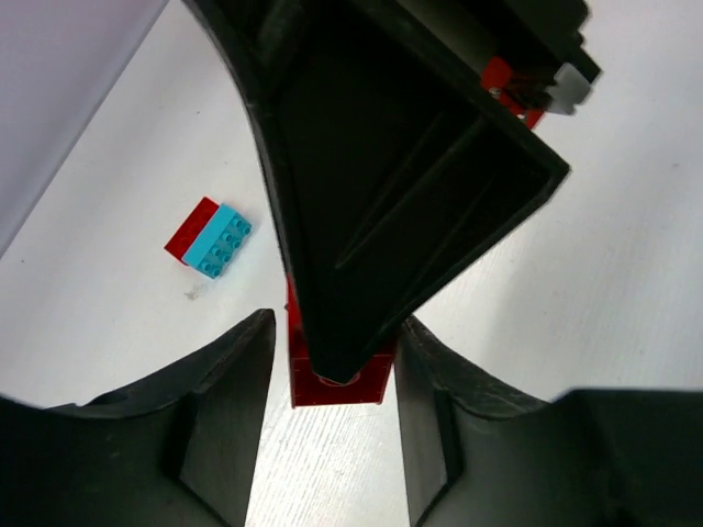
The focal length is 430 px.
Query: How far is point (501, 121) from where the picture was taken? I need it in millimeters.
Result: Maybe 85 millimeters.
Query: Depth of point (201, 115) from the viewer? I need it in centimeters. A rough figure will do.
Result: Looks like 47 centimeters.
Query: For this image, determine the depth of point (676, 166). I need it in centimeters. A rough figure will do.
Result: I'd say 33 centimeters.
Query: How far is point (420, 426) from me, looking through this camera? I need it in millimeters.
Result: 93 millimeters.
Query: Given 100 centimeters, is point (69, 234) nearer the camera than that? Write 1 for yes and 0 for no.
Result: 1
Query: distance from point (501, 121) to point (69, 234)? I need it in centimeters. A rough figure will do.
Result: Just about 51 centimeters.
